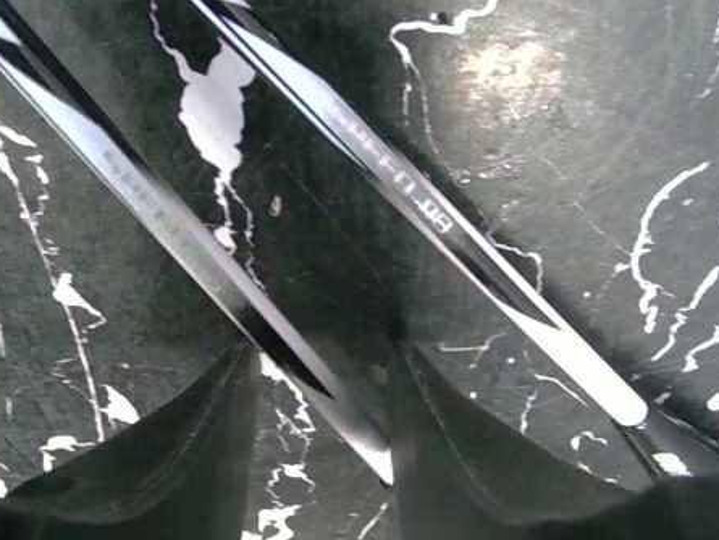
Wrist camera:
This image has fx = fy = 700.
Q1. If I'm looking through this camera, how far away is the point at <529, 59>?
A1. 4.5 in

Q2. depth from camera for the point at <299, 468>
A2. 6.9 in

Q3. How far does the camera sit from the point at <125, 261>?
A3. 5.3 in

